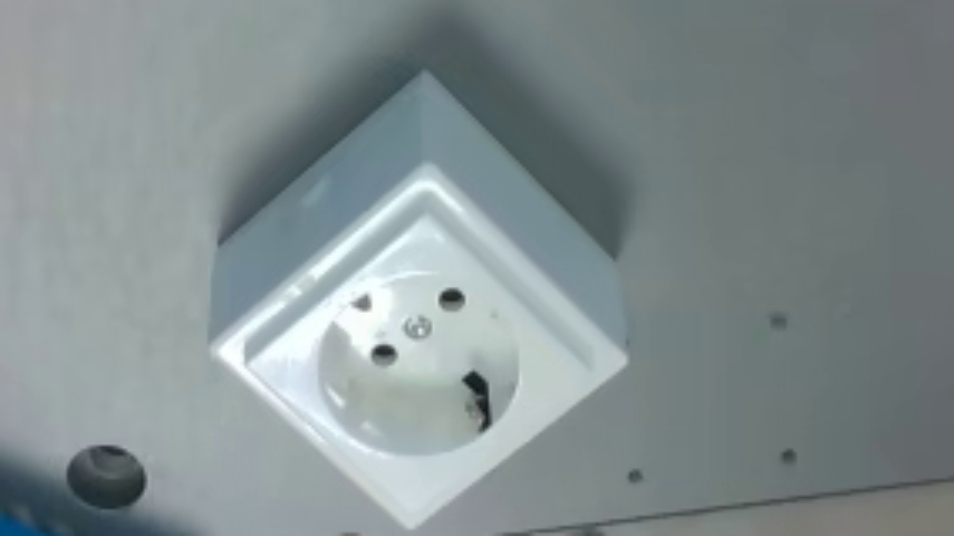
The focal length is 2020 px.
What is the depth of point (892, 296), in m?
0.454
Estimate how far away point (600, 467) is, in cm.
47.3
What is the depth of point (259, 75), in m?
0.425
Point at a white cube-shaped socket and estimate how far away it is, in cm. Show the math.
Position in the image: (416, 306)
Edges: (295, 181), (534, 434)
Span in pixels = sqrt((534 - 295)^2 + (434 - 181)^2) = 348 px
Real span ≈ 7.4 cm
Distance = focal length * real span / span in pixels = 2020 * 7.4 / 348 = 43.0 cm
